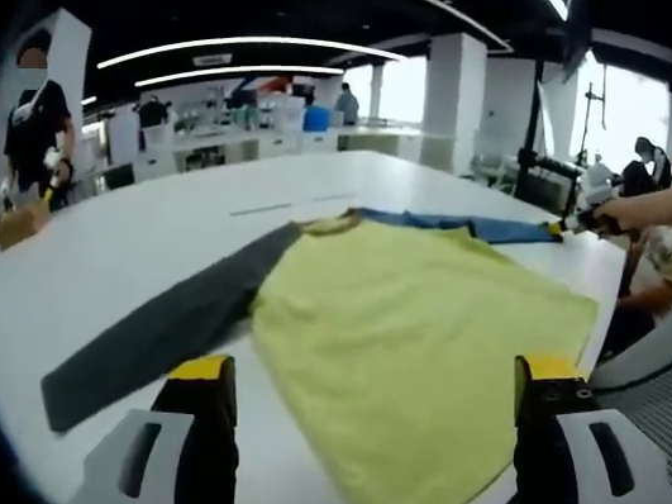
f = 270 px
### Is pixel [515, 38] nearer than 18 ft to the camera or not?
Yes

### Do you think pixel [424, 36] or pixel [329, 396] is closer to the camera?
Pixel [329, 396]

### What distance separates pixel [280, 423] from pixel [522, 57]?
Roughly 18.2 ft

